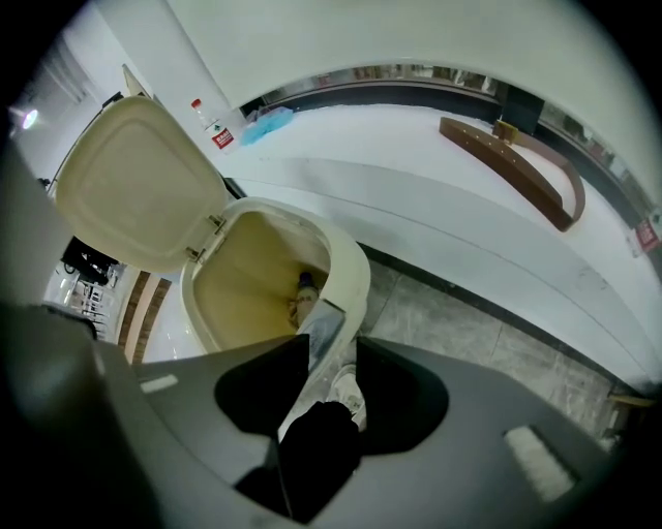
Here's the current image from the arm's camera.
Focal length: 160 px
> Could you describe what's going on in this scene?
A cream-coloured bin stands with its lid flipped up, next to a curved white ledge above a grey tiled floor. A brown belt, a crumpled light blue item and clear bottles with red and white labels rest along the ledge. The dark jaws of a gripper reach in from the bottom of the view.
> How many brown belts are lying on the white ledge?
Just one
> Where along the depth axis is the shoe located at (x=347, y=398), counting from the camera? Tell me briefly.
Looks like 337mm.
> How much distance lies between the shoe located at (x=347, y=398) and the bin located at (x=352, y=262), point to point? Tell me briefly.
~418mm
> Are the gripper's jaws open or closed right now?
The gripper is open, with a gap between its two dark jaws.
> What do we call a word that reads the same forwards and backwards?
A word that reads the same in both directions is called a palindrome.
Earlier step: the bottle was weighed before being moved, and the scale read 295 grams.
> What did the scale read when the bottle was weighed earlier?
295 grams
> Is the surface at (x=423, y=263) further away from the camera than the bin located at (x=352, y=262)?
yes
